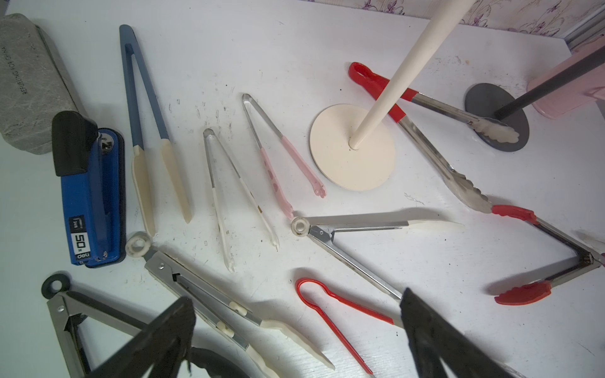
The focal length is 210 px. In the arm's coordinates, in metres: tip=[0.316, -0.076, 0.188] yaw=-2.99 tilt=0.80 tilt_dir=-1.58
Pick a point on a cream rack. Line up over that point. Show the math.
Cream rack: at (353, 150)
Where the gripper would land: (275, 277)
Gap right in the picture ≈ 0.114 m
Gap up in the picture ≈ 0.169 m
Picture right, in the arm's axes = (cos(yaw), sin(yaw)) = (cos(-2.99), sin(-2.99)) = (-0.989, -0.151)
Picture up, in the arm's axes = (-sin(yaw), cos(yaw)) = (0.151, -0.989)
Move = gap right × picture right + gap up × picture up = 0.114 × (-0.989, -0.151) + 0.169 × (0.151, -0.989) = (-0.087, -0.184) m
Goal = tip + move = (0.316, -0.076) + (-0.087, -0.184) = (0.229, -0.260) m
Distance to move = √((-0.087)² + (-0.184)²) = 0.204 m
Lined up to begin with (within 0.02 m)? 0.204 ≥ 0.02, so no
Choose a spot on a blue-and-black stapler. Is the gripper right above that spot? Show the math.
Blue-and-black stapler: at (88, 196)
Where the gripper would land: (275, 277)
Gap right in the picture ≈ -0.190 m
Gap up in the picture ≈ 0.076 m
Picture right, in the arm's axes = (cos(yaw), sin(yaw)) = (cos(-2.99), sin(-2.99)) = (-0.989, -0.151)
Picture up, in the arm's axes = (-sin(yaw), cos(yaw)) = (0.151, -0.989)
Move = gap right × picture right + gap up × picture up = -0.190 × (-0.989, -0.151) + 0.076 × (0.151, -0.989) = (0.199, -0.046) m
Goal = tip + move = (0.316, -0.076) + (0.199, -0.046) = (0.515, -0.122) m
Distance to move = √(0.199² + (-0.046)²) = 0.204 m
Lined up (within 0.02 m)? 0.204 ≥ 0.02, so no
